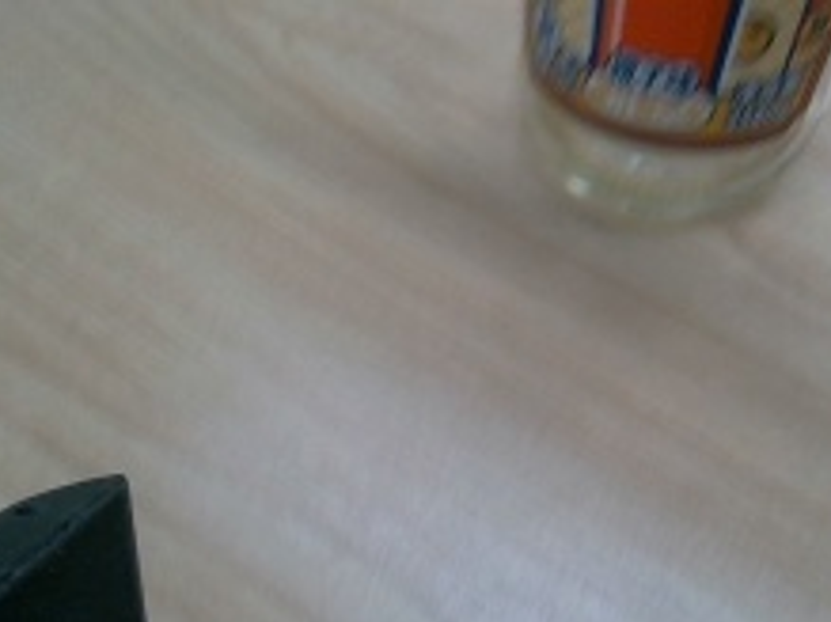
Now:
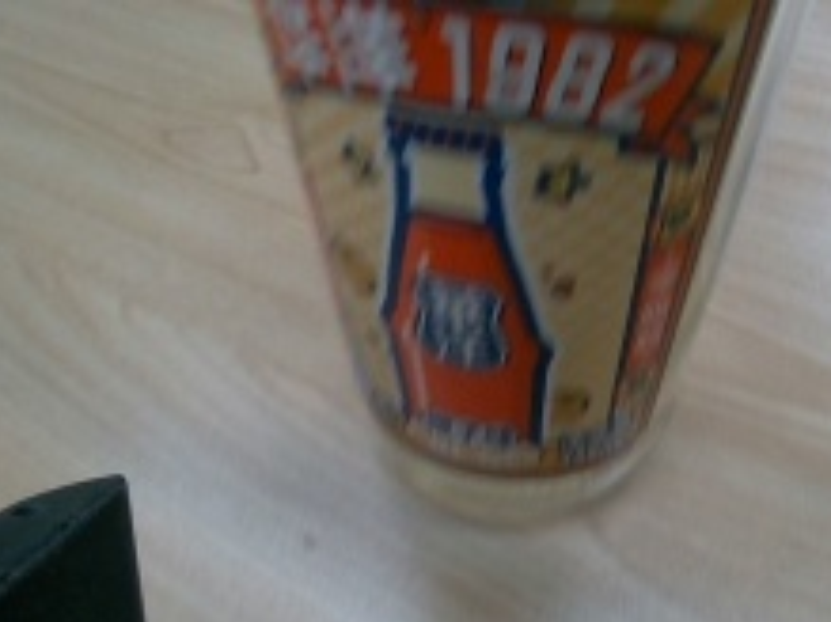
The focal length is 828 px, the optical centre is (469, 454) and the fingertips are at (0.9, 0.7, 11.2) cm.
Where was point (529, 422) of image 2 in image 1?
[713, 60]
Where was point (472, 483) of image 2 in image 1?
[630, 163]
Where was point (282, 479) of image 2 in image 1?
[435, 180]
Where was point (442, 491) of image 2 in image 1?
[592, 189]
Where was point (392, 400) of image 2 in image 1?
[580, 51]
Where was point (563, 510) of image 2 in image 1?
[701, 217]
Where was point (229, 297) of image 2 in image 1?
[385, 33]
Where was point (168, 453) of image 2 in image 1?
[328, 154]
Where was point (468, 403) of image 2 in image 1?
[660, 34]
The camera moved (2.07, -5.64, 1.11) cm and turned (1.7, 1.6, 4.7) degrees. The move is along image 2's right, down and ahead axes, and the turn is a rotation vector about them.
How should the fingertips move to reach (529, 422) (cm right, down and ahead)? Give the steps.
In image 1: (713, 60)
Lens distortion: small
Corrected for the turn = (713, 60) rotated by (-1.7, -1.6, -4.7) degrees = (654, 75)
Parallax in y = 75 - 422 = -347 px
Pixels from centre = 75 - 454 = -379 px
Depth = (focal length · move down - pixels from centre · move ahead) / parallax = (828 · (-5.64) - (-379) · 1.11) / (-347) = (-4669.92 - (-420.69)) / (-347) = -4249.23 / (-347) = 12.2 cm
Right of the camera = (x - centre x) · depth / focal length = (529 - 469) · 12.2 / 828 = 0.9 cm
Down from the camera = (y - centre y) · depth / focal length = (422 - 454) · 12.2 / 828 = -0.5 cm
From the fingertips = (right, down, depth) - fingertips = (0.9, -0.5, 12.2) - (0.9, 0.7, 11.2) = (0.0, -1.2, 1.0) cm
If I closed now, would that point be between the fingertips? maybe
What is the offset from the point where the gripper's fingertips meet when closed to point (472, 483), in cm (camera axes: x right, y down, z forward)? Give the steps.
In image 1: (630, 163)
Lens distortion: small
Corrected for the turn = (630, 163) rotated by (-1.7, -1.6, -4.7) degrees = (582, 181)
Parallax in y = 181 - 483 = -302 px
Pixels from centre = 181 - 454 = -273 px
Depth = (focal length · move down - pixels from centre · move ahead) / parallax = (828 · (-5.64) - (-273) · 1.11) / (-302) = (-4669.92 - (-303.03)) / (-302) = -4366.89 / (-302) = 14.5 cm
Right of the camera = (x - centre x) · depth / focal length = (472 - 469) · 14.5 / 828 = 0.1 cm
Down from the camera = (y - centre y) · depth / focal length = (483 - 454) · 14.5 / 828 = 0.5 cm
From the fingertips = (right, down, depth) - fingertips = (0.1, 0.5, 14.5) - (0.9, 0.7, 11.2) = (-0.8, -0.2, 3.3) cm
If I closed now, would that point be between the fingertips? no
